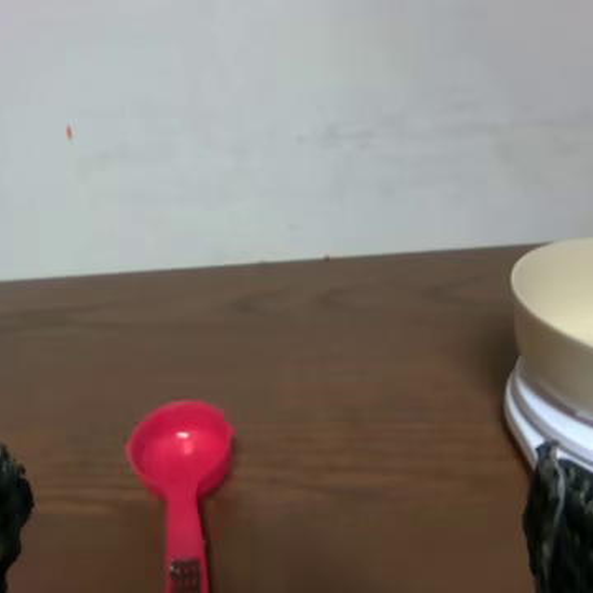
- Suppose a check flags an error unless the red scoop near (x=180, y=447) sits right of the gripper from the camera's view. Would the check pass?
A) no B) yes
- A
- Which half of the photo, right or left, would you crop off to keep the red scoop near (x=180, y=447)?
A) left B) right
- B
